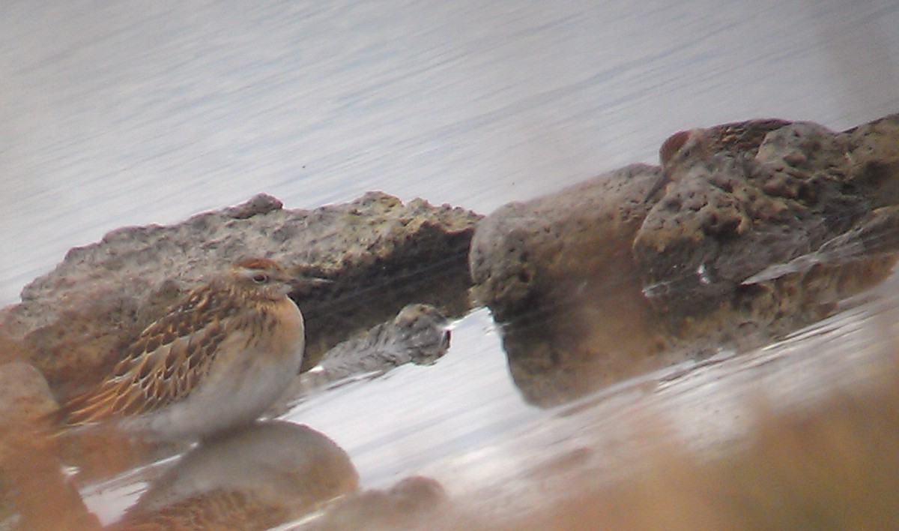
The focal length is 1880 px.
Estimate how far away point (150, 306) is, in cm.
127.2
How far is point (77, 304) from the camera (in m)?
1.306
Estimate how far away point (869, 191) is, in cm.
118.9
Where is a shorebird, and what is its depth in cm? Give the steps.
Position in the image: (204, 359)
Edge pixels: (69, 426), (294, 303)
Size in pixels = sqrt((294 - 69)^2 + (426 - 303)^2) = 256 px
Real size ≈ 14.0 cm
Depth = focal length * real size / size in pixels = 1880 * 14.0 / 256 = 102.8 cm
